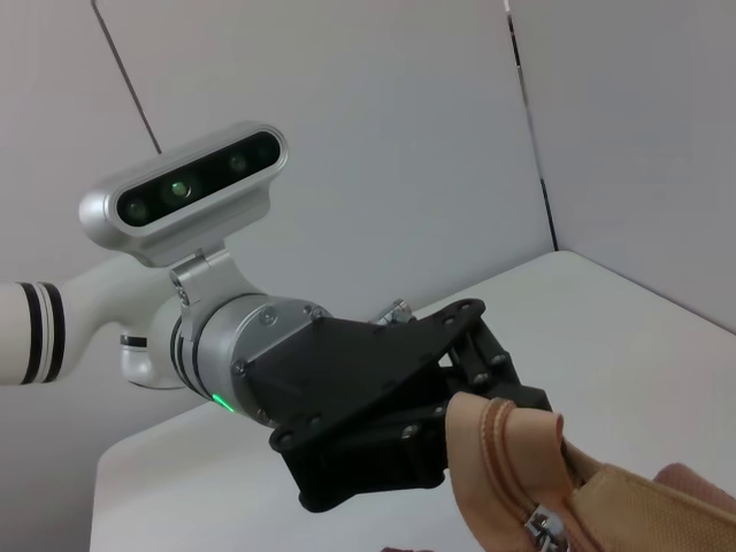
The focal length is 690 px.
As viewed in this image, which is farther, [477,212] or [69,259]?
[477,212]

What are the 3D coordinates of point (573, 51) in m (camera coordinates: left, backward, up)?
(-0.201, -0.714, 0.230)

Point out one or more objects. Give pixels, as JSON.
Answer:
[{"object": "metal slider", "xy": [541, 530]}]

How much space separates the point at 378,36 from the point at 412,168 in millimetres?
151

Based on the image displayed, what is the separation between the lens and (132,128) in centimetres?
70.3

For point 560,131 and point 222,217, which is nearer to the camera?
point 222,217

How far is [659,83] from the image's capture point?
2.016 ft

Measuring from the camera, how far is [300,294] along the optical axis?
829mm

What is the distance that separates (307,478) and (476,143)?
661 millimetres

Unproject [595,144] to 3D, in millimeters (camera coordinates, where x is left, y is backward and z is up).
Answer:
(-232, -742, 141)

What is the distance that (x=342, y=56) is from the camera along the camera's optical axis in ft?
2.45

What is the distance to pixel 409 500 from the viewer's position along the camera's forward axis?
57.2 cm

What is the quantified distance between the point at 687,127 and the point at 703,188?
2.19 inches

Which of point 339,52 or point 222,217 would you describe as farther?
point 339,52

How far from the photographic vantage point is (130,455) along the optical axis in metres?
0.76

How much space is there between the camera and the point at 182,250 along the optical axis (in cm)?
31.5

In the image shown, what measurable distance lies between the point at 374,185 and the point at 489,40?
206mm

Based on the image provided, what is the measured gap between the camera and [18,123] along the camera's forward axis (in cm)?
67.2
